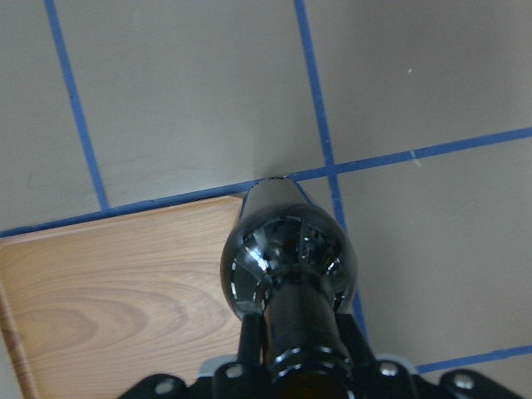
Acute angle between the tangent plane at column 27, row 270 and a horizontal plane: 1°
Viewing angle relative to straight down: 8°
